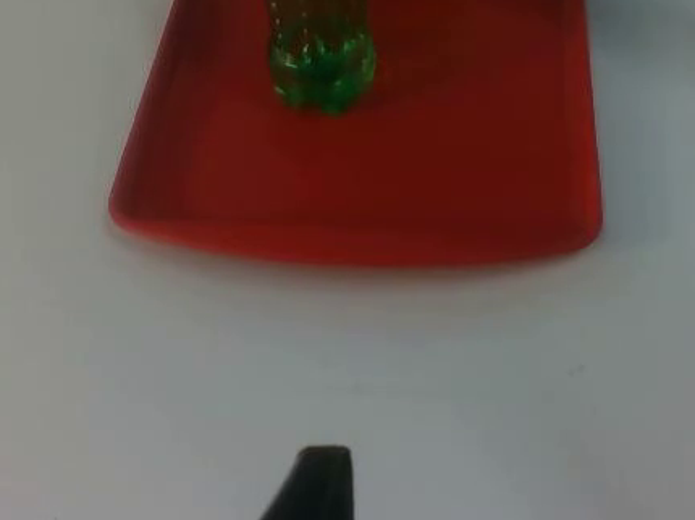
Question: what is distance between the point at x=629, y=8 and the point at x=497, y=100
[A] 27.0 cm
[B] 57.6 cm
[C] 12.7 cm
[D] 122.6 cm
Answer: C

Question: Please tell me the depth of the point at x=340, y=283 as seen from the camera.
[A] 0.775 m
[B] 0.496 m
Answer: B

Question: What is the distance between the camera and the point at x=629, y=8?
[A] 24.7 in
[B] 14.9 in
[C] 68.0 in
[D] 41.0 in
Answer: A

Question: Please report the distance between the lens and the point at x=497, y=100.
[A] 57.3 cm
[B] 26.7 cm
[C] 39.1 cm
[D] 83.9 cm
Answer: A

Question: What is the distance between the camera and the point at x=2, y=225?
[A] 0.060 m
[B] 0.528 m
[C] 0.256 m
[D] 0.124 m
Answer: B

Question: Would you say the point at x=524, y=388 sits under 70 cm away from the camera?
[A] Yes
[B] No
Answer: A

